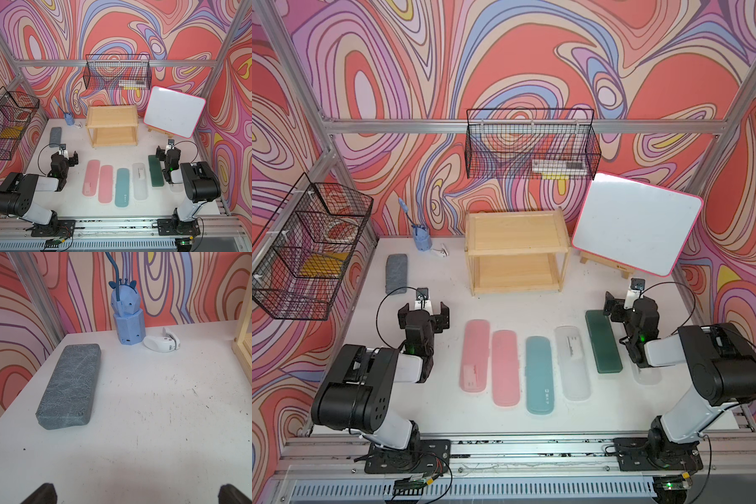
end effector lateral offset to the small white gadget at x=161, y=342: Right 4 cm
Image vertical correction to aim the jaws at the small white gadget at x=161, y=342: Up
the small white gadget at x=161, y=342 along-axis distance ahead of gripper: 26 cm
